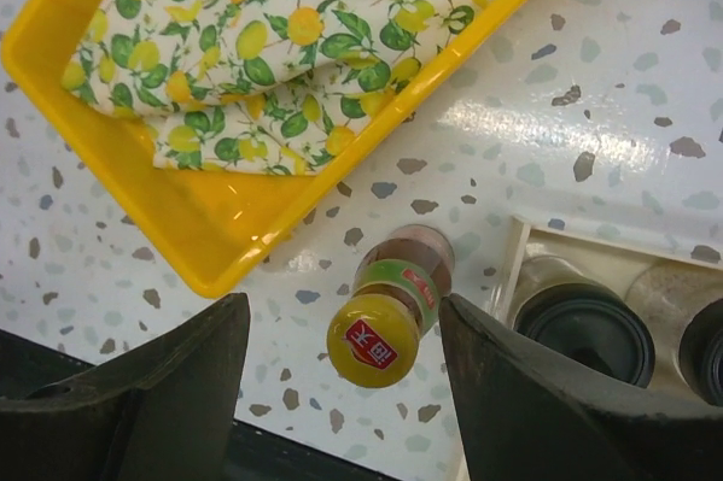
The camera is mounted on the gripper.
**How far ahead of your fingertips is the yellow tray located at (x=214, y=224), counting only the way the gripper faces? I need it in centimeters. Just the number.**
17.4

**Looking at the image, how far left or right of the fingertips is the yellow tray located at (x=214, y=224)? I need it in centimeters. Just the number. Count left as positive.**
10.5

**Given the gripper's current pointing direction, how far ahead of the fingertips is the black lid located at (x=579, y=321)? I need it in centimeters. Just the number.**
3.3

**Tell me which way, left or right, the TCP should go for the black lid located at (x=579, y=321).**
right

